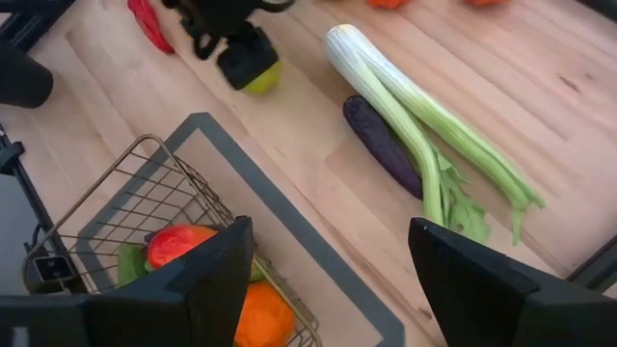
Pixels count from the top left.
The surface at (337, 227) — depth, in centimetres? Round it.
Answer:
38 cm
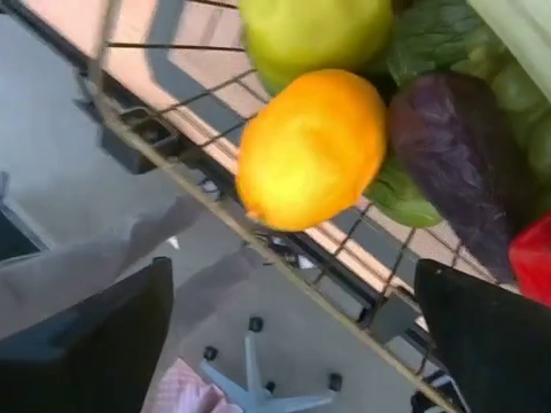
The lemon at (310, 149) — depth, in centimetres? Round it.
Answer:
14 cm
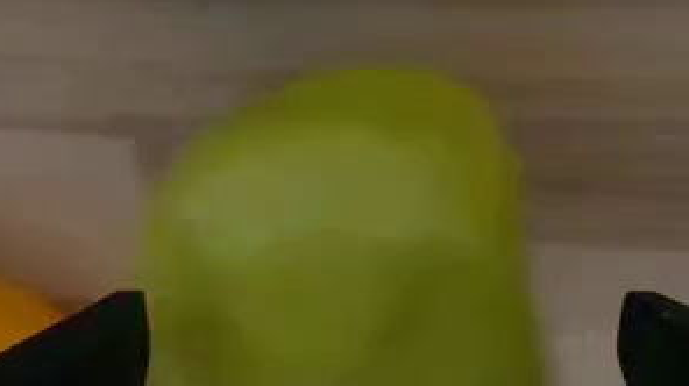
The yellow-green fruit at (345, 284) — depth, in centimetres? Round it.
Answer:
11 cm
